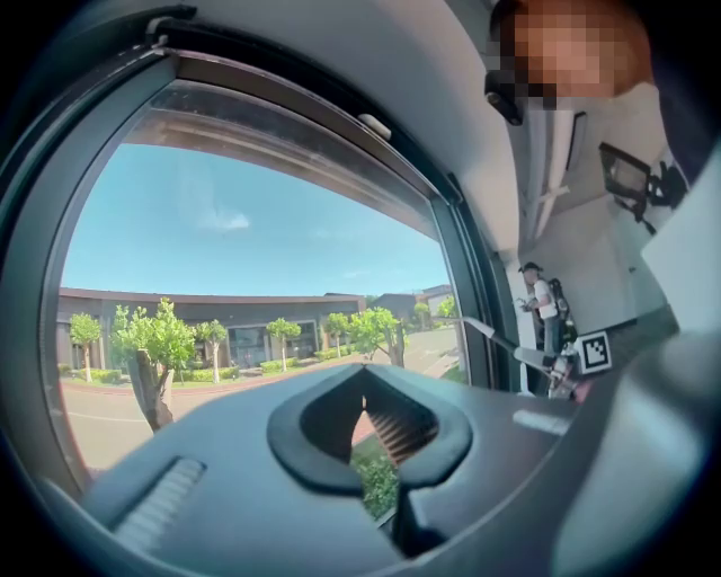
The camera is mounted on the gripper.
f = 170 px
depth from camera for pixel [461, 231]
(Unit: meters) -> 0.519
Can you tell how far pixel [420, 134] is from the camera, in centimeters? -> 35.5
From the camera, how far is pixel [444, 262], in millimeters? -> 558
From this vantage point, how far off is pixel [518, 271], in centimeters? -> 172.1
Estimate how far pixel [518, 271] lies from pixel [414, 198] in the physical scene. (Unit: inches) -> 87.9
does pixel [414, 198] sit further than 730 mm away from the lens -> nope
